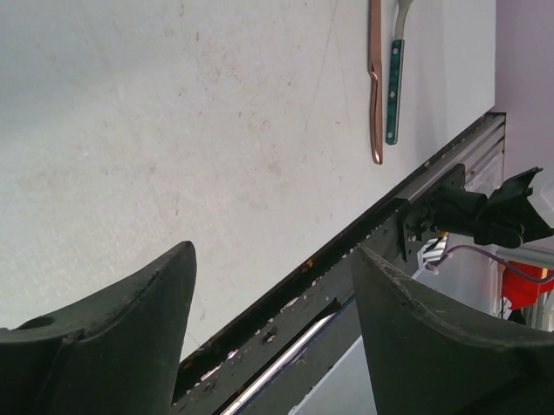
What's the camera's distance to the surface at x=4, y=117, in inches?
about 7.5 in
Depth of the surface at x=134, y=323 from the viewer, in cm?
about 8.5 cm
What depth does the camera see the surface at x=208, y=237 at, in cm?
about 29.2 cm
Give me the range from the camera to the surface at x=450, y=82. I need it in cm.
about 53.9 cm
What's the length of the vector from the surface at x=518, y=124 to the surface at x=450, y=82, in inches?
about 10.7 in
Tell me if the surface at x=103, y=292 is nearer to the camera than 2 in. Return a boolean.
false
